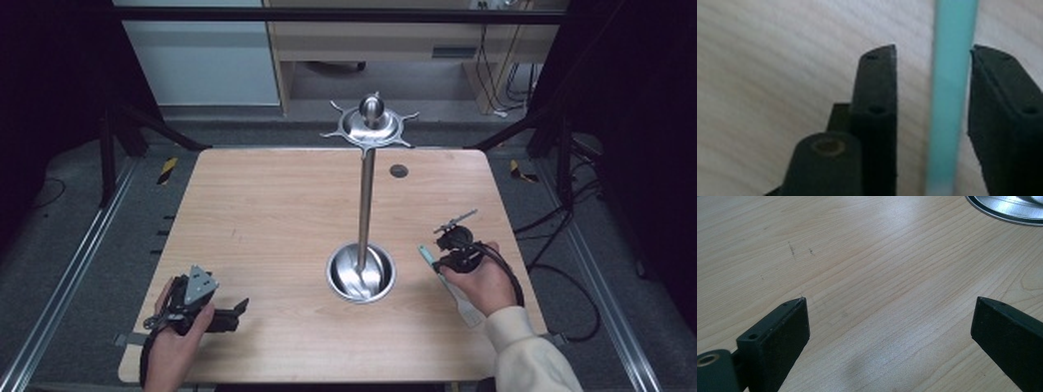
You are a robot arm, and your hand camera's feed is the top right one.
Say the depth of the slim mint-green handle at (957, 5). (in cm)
approx. 14.3 cm
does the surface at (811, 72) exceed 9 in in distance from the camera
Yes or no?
no
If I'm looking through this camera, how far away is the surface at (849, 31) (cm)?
approx. 14.9 cm
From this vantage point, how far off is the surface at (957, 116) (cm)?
approx. 14.5 cm
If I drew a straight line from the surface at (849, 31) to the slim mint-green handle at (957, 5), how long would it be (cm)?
approx. 3.9 cm
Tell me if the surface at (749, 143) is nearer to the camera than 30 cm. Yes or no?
yes
